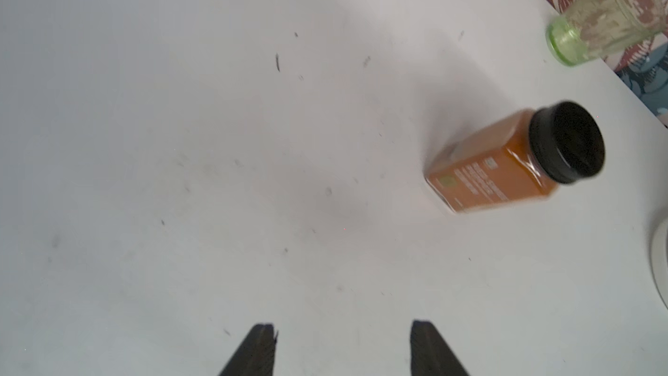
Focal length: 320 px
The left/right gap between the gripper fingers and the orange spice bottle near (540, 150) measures 10.6 cm right.
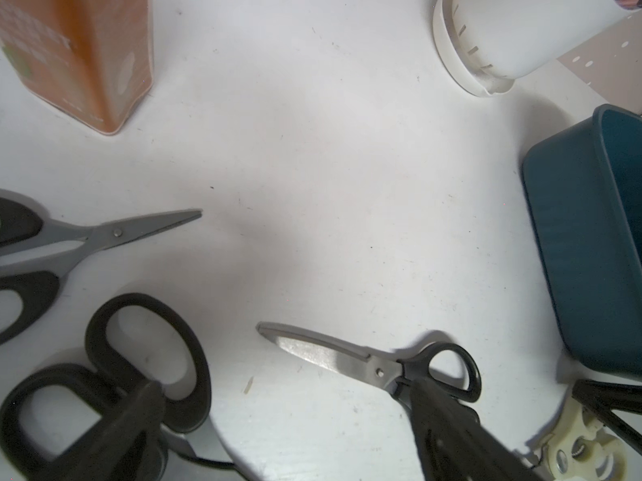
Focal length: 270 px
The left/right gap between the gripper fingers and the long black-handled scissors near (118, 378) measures 7.1 cm left.
